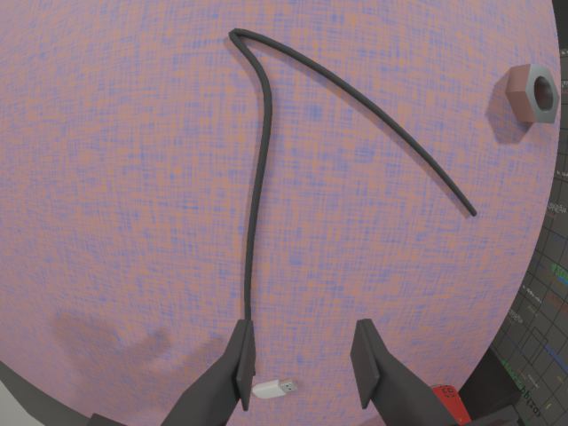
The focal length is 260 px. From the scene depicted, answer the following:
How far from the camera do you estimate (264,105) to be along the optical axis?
12.9 centimetres

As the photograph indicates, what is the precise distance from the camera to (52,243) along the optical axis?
16.5 centimetres

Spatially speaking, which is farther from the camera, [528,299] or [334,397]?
[528,299]

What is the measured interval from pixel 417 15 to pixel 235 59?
110mm

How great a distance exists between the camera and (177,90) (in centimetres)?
13.0

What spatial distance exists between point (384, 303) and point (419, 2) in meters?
0.199

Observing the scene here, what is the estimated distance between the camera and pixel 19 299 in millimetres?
195

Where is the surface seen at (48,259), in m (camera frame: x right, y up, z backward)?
(-0.215, -0.043, -0.171)

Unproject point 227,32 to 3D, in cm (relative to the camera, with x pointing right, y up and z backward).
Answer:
(-3.1, 9.9, -12.0)

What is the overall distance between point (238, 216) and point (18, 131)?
0.702 ft

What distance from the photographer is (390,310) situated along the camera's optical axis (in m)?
0.169

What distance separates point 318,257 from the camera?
0.158 meters

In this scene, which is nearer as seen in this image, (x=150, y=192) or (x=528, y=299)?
(x=150, y=192)

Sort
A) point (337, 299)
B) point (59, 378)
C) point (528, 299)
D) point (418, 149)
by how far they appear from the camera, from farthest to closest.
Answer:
point (528, 299) > point (59, 378) > point (337, 299) > point (418, 149)

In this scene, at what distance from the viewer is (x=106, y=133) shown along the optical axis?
0.138 metres

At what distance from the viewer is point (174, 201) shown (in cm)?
15.0

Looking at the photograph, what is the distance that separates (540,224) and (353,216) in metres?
0.172
